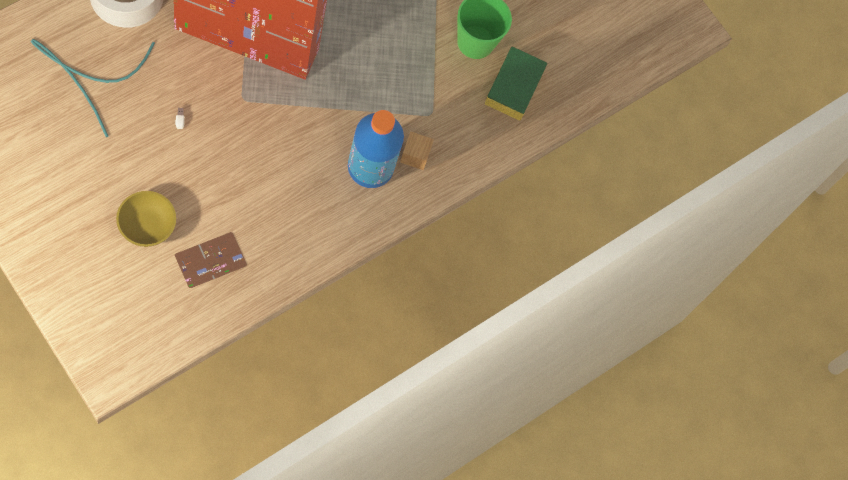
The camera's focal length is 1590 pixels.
<question>distance from the bowl at (146, 218) to the sponge at (515, 83)?
(A) 0.28 meters
(B) 0.56 meters</question>
<answer>B</answer>
<question>From this vantage point, how far off is the sponge at (515, 83)?
(A) 1.62 meters
(B) 1.15 meters
(C) 3.25 meters
(D) 2.30 meters</question>
<answer>D</answer>
<question>For this image, determine the depth of the bowl at (146, 218).
(A) 4.72 meters
(B) 10.20 meters
(C) 2.18 meters</question>
<answer>C</answer>
<question>I'd like to know which is nearer the camera: the spot at (719, 450) or the bottle at (375, 149).
(A) the spot at (719, 450)
(B) the bottle at (375, 149)</question>
<answer>B</answer>
<question>what is distance of the spot at (473, 53) to the camera
(A) 1.31 meters
(B) 2.31 meters</question>
<answer>B</answer>
<question>The spot at (689, 76) — depth?
(A) 3.30 meters
(B) 5.81 meters
(C) 10.23 meters</question>
<answer>A</answer>
